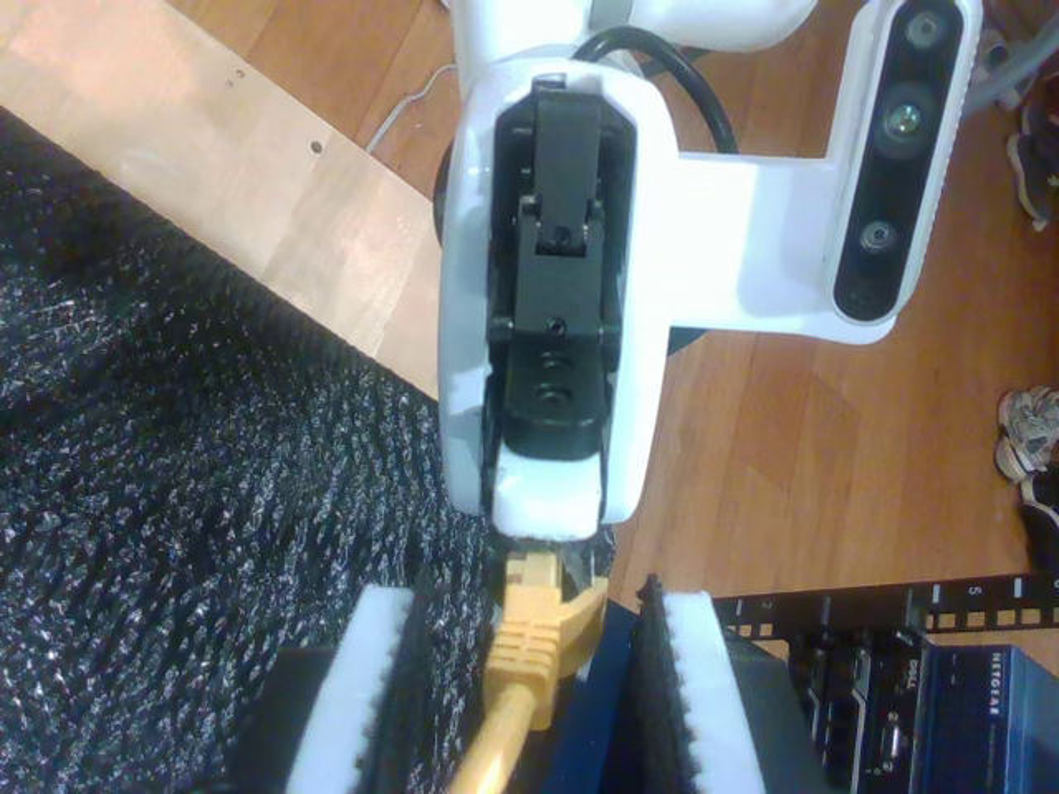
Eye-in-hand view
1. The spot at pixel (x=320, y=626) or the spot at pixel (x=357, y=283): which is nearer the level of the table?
the spot at pixel (x=357, y=283)
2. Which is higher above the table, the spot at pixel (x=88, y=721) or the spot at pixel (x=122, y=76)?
the spot at pixel (x=88, y=721)
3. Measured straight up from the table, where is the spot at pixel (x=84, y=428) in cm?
9 cm
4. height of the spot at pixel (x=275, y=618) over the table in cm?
8 cm
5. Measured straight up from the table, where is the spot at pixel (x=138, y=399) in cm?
9 cm
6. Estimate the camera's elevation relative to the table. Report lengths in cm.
54 cm
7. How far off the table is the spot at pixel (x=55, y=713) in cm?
7 cm
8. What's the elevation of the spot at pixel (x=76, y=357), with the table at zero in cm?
9 cm
